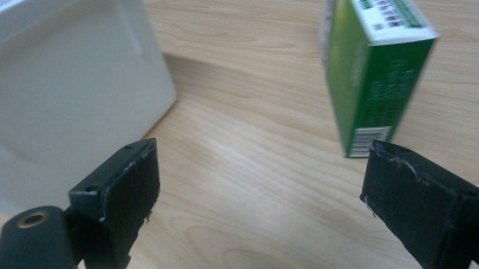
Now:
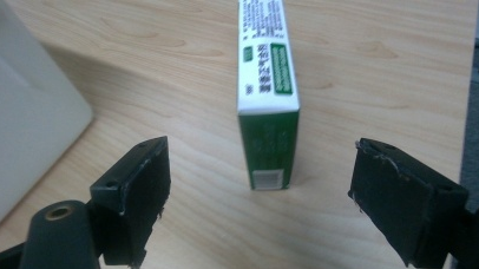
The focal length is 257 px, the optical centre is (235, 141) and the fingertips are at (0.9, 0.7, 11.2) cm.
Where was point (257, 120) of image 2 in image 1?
[388, 53]
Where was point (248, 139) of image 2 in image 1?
[367, 82]
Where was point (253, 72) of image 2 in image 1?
[376, 15]
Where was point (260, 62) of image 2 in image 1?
[381, 8]
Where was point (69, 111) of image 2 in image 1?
[161, 87]
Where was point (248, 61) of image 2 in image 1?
[367, 9]
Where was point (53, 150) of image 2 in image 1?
[145, 122]
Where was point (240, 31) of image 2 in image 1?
out of view
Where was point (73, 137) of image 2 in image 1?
[161, 113]
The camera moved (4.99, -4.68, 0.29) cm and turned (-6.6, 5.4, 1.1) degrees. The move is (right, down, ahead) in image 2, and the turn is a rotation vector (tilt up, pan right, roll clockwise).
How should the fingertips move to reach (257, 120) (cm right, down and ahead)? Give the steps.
Match in image 1: (388, 53)
Lens distortion: small
With the camera's turn undone = (388, 53) rotated by (6.6, -5.4, -1.1) degrees = (361, 21)
Parallax in x = 361 - 257 = 104 px
Pixels from centre = 361 - 235 = 126 px
Depth = (focal length × move right - pixels from centre × move ahead) / parallax = (257 × 4.99 - 126 × 0.29) / 104 = (1282.43 - 36.54) / 104 = 1245.89 / 104 = 12.0 cm
Right of the camera = (x - centre x) × depth / focal length = (257 - 235) × 12.0 / 257 = 1.0 cm
Down from the camera = (y - centre y) × depth / focal length = (120 - 141) × 12.0 / 257 = -1.0 cm
Offset = (right, down, depth) - fingertips = (1.0, -1.0, 12.0) - (0.9, 0.7, 11.2) = (0.1, -1.7, 0.8) cm
Would the fingertips close on that exact spot? maybe
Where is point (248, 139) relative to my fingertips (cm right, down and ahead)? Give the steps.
Match in image 1: (367, 82)
Lens distortion: small
With the camera's turn undone = (367, 82) rotated by (6.6, -5.4, -1.1) degrees = (340, 51)
Parallax in x = 340 - 248 = 92 px
Pixels from centre = 340 - 235 = 105 px
Depth = (focal length × move right - pixels from centre × move ahead) / parallax = (257 × 4.99 - 105 × 0.29) / 92 = (1282.43 - 30.45) / 92 = 1251.98 / 92 = 13.6 cm
Right of the camera = (x - centre x) × depth / focal length = (248 - 235) × 13.6 / 257 = 0.7 cm
Down from the camera = (y - centre y) × depth / focal length = (139 - 141) × 13.6 / 257 = -0.1 cm
Offset = (right, down, depth) - fingertips = (0.7, -0.1, 13.6) - (0.9, 0.7, 11.2) = (-0.2, -0.8, 2.4) cm
Would the fingertips close on that exact spot? no
